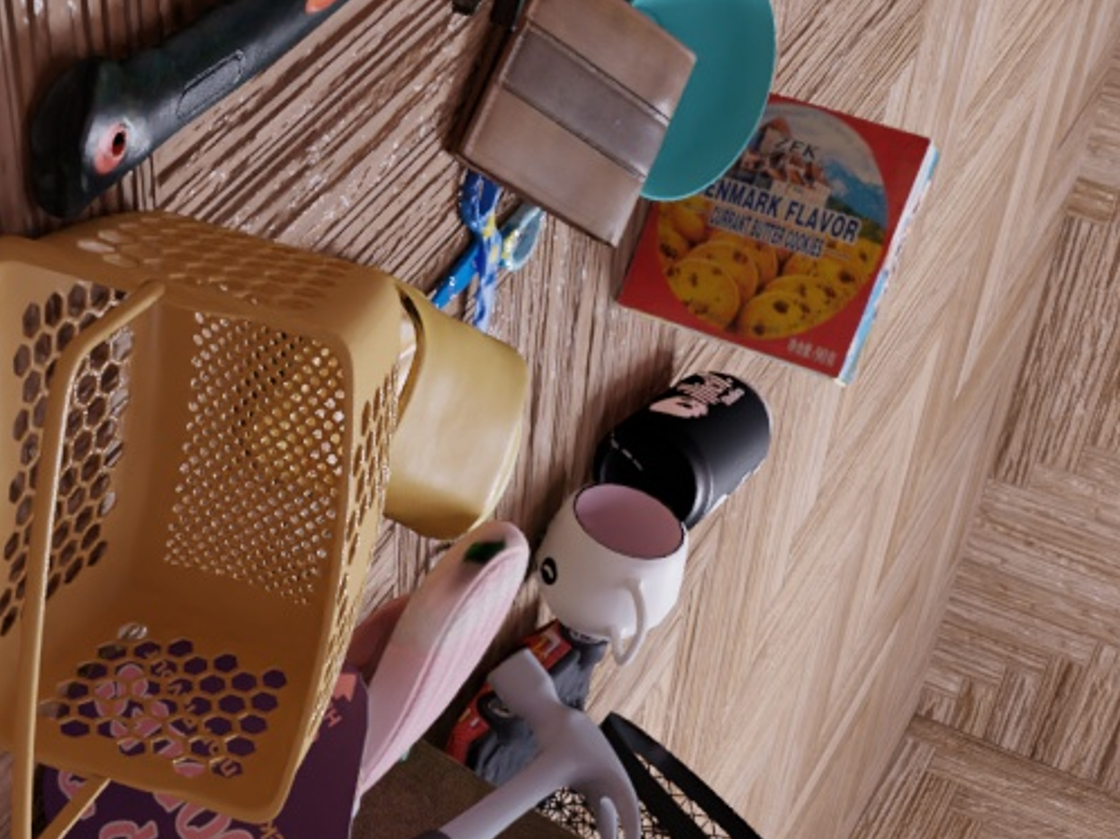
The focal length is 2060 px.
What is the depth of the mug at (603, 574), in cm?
124.2
